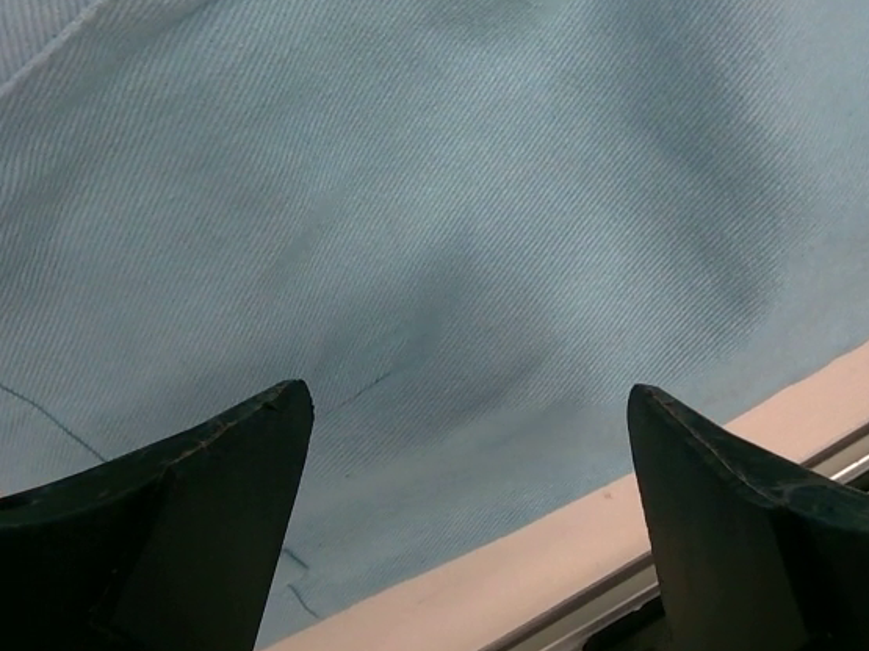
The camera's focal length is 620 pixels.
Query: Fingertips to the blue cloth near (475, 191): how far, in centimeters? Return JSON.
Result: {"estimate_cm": 6.6}
